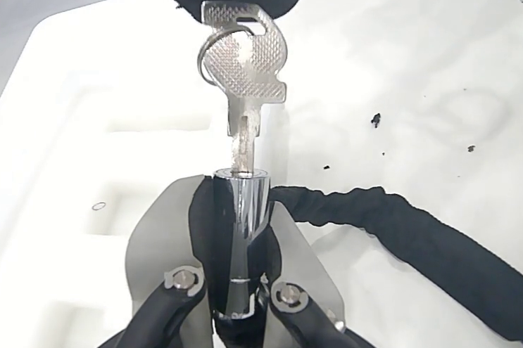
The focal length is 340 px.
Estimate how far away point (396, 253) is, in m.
0.21
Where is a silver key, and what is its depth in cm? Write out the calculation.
Pixel: (242, 62)
Edge pixels: (240, 173), (243, 3)
Apparent size = √((243 - 240)² + (173 - 3)²) = 170 px
Real size ≈ 4.8 cm
Depth = focal length · real size / apparent size = 340 · 4.8 / 170 = 9.6 cm
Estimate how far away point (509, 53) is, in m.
0.29
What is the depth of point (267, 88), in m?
0.10
